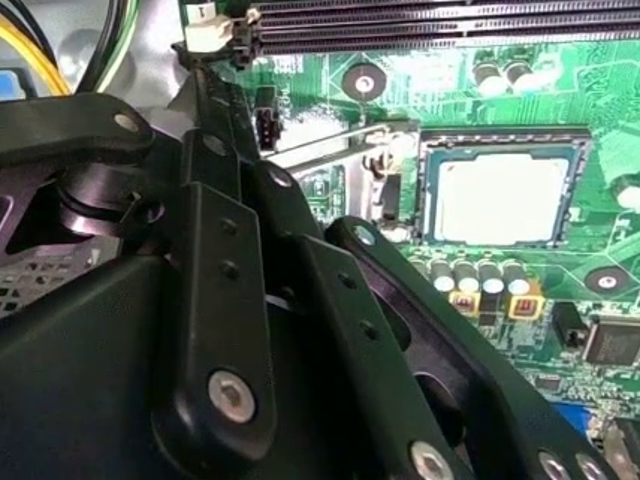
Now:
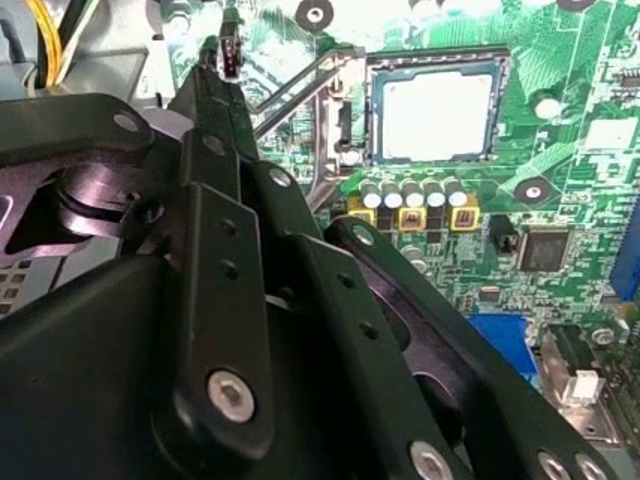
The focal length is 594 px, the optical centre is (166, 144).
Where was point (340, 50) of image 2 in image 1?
[391, 122]
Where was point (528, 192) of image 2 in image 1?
[601, 281]
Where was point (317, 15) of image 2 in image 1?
[367, 84]
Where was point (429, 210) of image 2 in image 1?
[485, 294]
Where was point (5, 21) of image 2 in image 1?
[21, 70]
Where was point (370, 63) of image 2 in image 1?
[424, 138]
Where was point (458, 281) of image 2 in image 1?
hidden
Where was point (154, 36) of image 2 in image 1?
hidden
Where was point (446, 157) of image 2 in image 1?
[508, 243]
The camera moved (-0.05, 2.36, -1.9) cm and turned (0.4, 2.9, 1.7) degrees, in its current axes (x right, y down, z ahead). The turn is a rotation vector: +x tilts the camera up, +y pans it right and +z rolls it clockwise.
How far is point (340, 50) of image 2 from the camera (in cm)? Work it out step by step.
In image 1: (391, 122)
Lens distortion: small
Without the rotation = (391, 122) rotated by (-0.4, -2.9, -1.7) degrees = (357, 120)
Parallax in y = 120 - 50 = 70 px
Pixels from centre = 120 - 144 = -24 px
Depth = (focal length * move down - pixels from centre * move ahead) / parallax = (594 * 2.36 - (-24) * (-1.9)) / 70 = (1401.84 - 45.6) / 70 = 1356.24 / 70 = 19.4 cm
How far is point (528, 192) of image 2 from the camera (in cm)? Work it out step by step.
In image 1: (601, 281)
Lens distortion: too large to triangulate
Depth: about 21.1 cm
